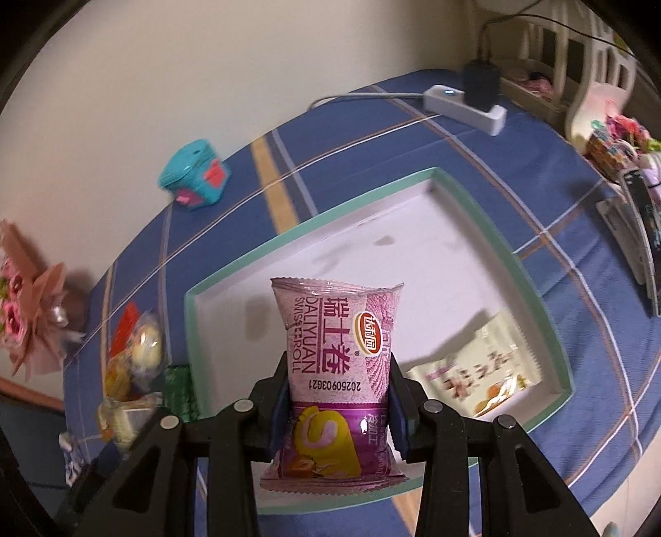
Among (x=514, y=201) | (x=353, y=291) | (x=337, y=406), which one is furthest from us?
(x=514, y=201)

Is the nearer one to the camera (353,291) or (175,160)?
(353,291)

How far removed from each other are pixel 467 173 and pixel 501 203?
2.03 inches

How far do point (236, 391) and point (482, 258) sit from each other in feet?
0.828

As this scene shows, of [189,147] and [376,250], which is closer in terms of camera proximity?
[376,250]

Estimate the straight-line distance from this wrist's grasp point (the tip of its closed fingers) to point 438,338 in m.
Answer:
0.095

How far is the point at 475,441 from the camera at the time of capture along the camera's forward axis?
0.062 m

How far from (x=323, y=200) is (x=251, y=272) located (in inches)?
4.25

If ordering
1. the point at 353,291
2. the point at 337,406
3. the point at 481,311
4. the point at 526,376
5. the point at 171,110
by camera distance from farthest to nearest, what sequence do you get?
the point at 171,110
the point at 481,311
the point at 526,376
the point at 353,291
the point at 337,406

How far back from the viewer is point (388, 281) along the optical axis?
0.211 meters

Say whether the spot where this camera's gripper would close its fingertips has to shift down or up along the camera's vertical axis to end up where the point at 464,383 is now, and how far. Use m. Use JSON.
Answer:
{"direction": "down", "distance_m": 0.026}

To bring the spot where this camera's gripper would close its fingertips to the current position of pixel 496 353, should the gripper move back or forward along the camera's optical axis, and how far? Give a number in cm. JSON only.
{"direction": "forward", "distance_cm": 1.9}

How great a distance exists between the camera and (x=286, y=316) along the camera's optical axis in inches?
4.13

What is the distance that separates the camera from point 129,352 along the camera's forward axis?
226mm

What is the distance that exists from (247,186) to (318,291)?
0.925 ft

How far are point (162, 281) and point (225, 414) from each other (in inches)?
12.88

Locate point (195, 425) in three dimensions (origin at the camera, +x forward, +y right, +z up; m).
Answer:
(0.069, -0.048, -0.046)

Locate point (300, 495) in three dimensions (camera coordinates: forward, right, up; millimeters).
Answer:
(164, -29, -175)

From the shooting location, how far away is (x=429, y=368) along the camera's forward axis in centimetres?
16.2

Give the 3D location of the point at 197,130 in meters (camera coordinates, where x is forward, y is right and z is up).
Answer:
(0.313, -0.227, 0.265)

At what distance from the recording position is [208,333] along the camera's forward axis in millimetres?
245

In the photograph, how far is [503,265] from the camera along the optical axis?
172 millimetres

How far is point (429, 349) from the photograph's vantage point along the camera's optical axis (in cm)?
18.1

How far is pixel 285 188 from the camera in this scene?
0.952 feet

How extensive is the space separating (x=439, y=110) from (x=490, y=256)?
9.54 inches

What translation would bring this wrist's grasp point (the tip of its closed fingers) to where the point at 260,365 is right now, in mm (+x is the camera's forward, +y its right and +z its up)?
(88, -68, -31)

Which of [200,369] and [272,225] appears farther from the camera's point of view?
[272,225]
